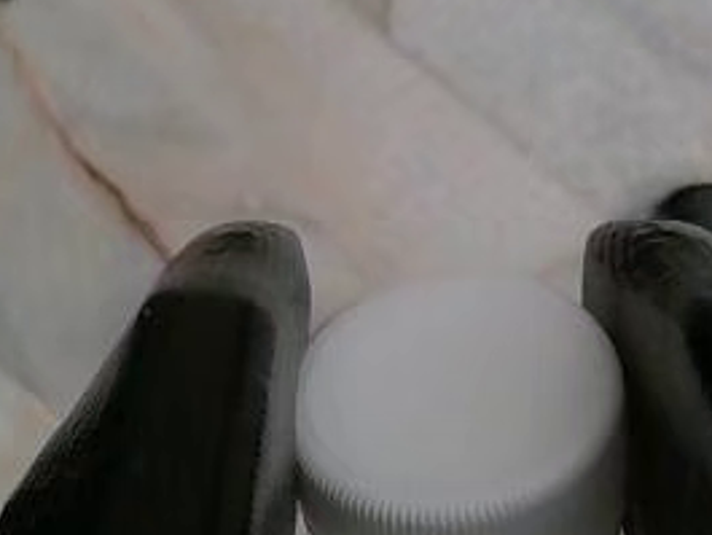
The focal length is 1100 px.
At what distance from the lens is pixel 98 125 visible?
0.685m

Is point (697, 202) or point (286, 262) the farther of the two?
point (697, 202)

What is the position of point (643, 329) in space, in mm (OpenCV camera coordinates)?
(22, 5, 86)

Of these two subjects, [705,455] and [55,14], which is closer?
[705,455]

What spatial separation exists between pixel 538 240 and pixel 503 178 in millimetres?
41

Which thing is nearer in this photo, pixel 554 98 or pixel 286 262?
pixel 286 262

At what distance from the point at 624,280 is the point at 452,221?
55.0 centimetres

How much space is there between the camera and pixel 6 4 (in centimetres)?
70.9

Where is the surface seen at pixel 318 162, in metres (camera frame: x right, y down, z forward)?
(-0.022, -0.064, 0.657)

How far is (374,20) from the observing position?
655mm

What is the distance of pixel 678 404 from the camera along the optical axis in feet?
0.253

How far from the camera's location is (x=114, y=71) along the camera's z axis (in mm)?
685

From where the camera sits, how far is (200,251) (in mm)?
91

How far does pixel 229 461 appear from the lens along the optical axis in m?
0.067

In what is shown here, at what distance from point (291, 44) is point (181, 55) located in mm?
71

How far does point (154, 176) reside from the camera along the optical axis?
0.676 meters

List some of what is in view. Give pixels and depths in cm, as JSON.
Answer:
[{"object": "white cap", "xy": [460, 434], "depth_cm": 8.6}]

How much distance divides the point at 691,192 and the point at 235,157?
0.885 feet
